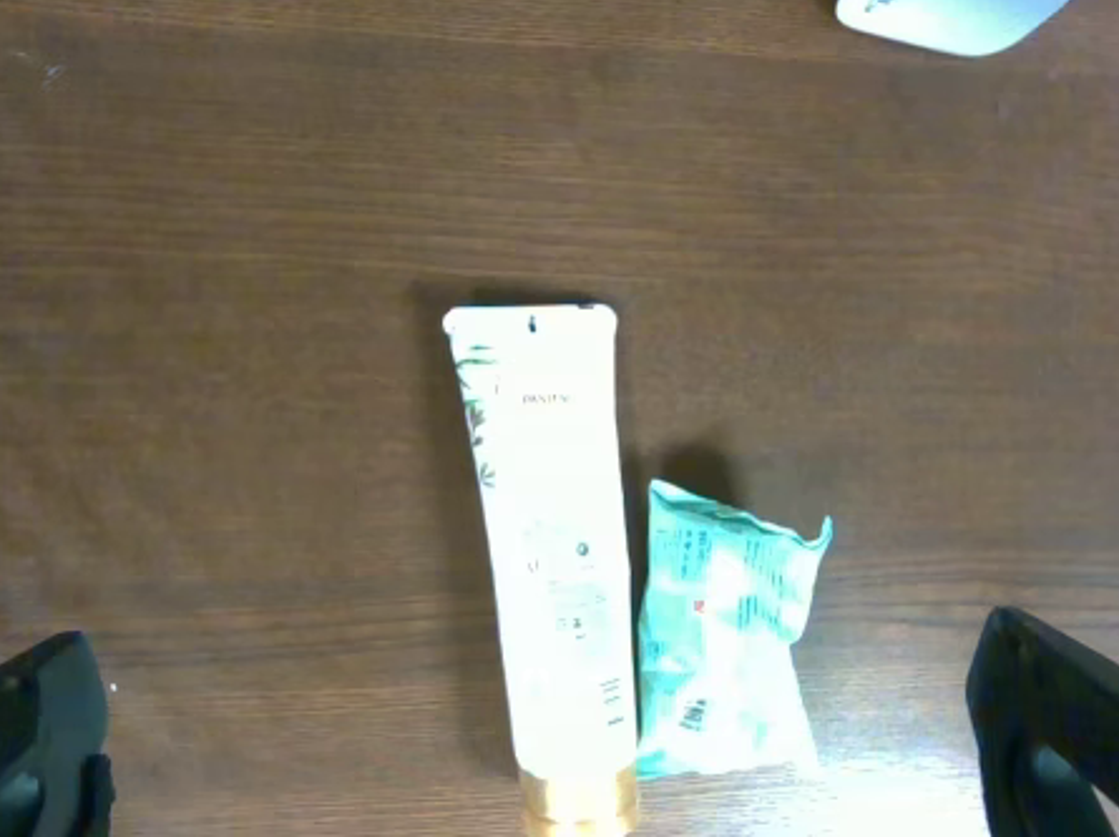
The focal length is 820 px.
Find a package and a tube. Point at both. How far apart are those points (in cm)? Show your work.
Package: at (730, 561), depth ≈ 32.8 cm
Tube: at (534, 350), depth ≈ 34.0 cm
Offset in the image plane ≈ 11.6 cm
Depth offset = 34.0 - 32.8 = 1.2 cm
Total distance = √(offset in the image plane² + depth offset²) = √(11.6² + 1.2²) = 11.7 cm
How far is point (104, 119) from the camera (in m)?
0.338
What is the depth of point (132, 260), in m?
0.339
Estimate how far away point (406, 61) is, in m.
0.356
